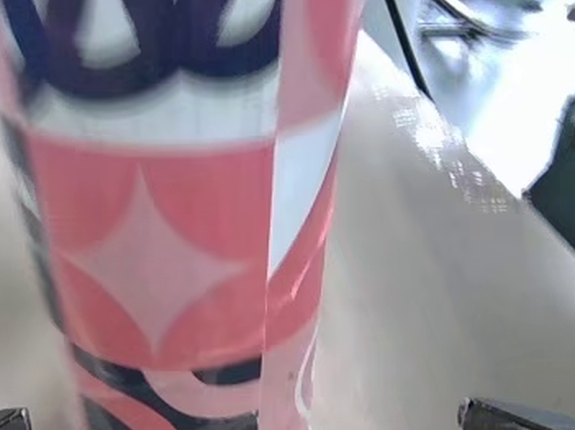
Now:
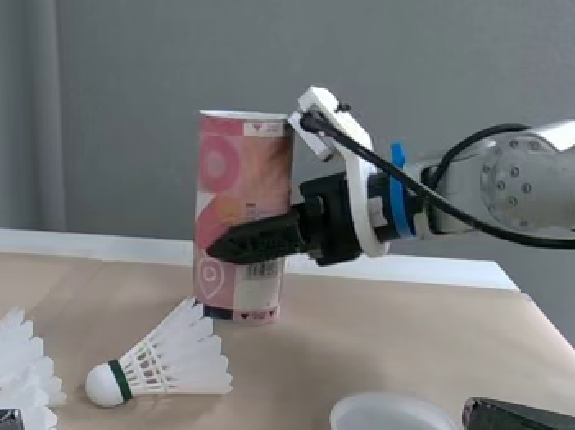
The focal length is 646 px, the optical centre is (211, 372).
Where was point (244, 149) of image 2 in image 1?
out of view
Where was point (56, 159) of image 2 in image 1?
out of view
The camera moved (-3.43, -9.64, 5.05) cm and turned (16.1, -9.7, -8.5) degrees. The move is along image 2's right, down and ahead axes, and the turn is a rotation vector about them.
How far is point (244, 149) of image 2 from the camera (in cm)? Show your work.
Same point in image 1: out of view, so can't triangulate
Depth by eye ~ 45.0 cm
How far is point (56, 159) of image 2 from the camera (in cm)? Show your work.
Same point in image 1: out of view, so can't triangulate
Depth by eye ~ 110.2 cm
